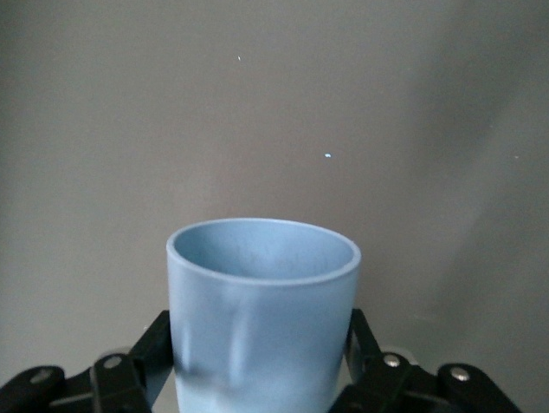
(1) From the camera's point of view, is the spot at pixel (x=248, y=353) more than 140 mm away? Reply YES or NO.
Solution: NO
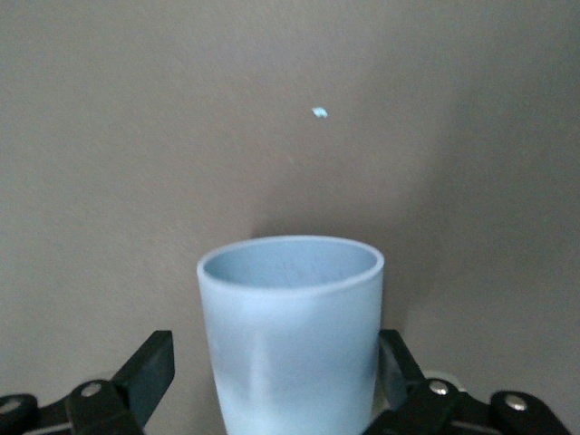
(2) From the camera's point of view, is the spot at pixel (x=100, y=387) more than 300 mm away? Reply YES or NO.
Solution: NO
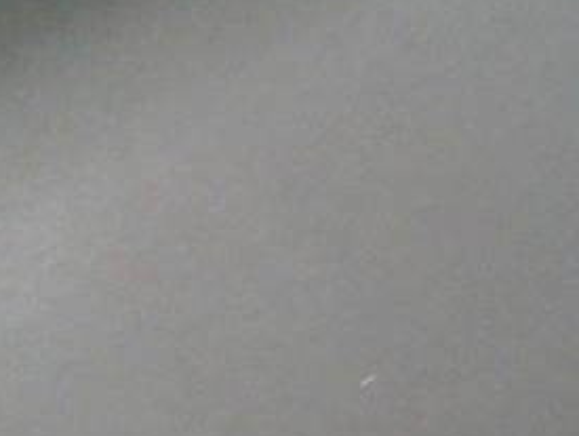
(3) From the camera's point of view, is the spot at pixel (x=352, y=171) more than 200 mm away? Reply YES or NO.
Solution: YES
